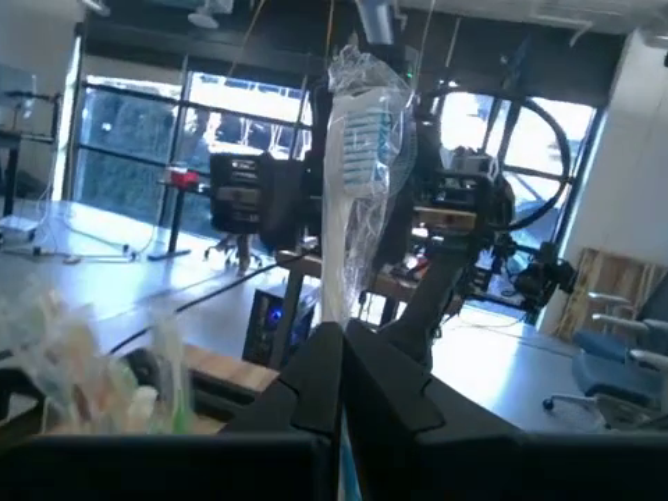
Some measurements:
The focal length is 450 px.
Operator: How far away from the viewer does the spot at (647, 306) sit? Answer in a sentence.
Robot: Its depth is about 2.89 m.
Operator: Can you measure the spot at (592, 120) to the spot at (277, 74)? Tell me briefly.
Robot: ~2.97 m
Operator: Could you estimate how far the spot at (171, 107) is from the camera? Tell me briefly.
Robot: 4.63 m.
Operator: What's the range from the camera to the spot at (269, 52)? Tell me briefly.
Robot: About 4.46 m.
